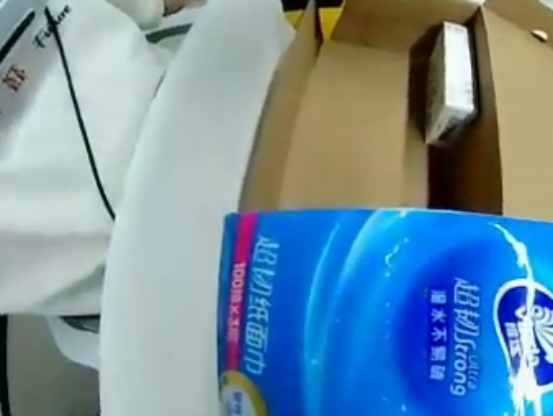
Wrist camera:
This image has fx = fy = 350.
Determine whether the shoe box seen at (357, 117) or the small medicine carton seen at (452, 77) is closer to the camera. Answer in a sentence.
Between the shoe box seen at (357, 117) and the small medicine carton seen at (452, 77), the one closer to the camera is the small medicine carton.
camera to the spot at pixel (144, 162) distance pls
Answer in a sentence.
As far as I can tell, the spot at pixel (144, 162) is 33.0 cm from the camera.
How far is the white table seen at (169, 266) from me, looking through this camera? Answer in a sentence.
From where the picture was taken, the white table seen at (169, 266) is about 28.8 cm away.
The spot at pixel (260, 344) — depth? Answer in a sentence.
The spot at pixel (260, 344) appears at a camera distance of 6.6 cm.
